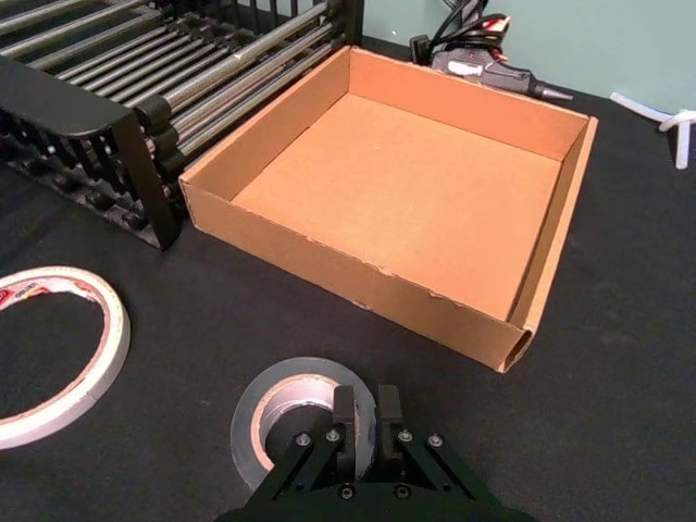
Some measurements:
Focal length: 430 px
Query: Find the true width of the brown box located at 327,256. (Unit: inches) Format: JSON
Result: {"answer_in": 7.9}
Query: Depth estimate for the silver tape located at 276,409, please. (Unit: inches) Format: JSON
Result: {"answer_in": 7.6}
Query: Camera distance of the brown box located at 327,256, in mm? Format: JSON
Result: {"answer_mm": 218}
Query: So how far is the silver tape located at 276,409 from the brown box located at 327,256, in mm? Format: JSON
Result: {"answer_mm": 77}
